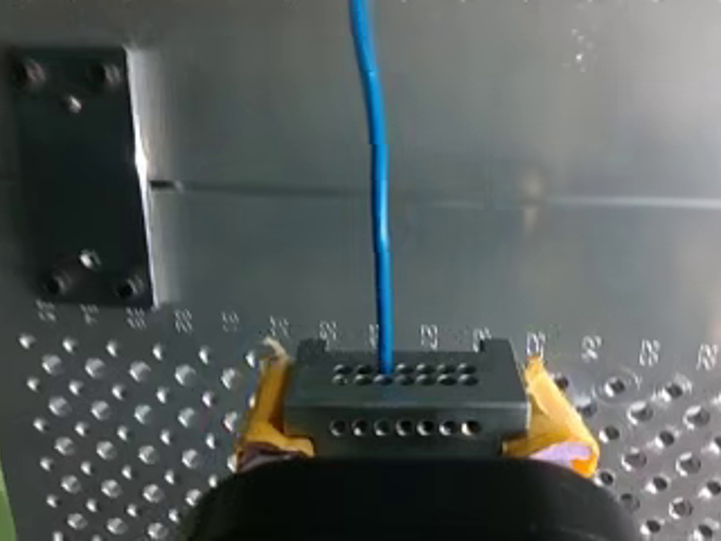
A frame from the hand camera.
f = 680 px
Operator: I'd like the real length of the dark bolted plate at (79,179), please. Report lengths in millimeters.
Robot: It's about 95 millimeters long.
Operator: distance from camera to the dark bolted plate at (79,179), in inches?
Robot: Depth: 10.1 inches.
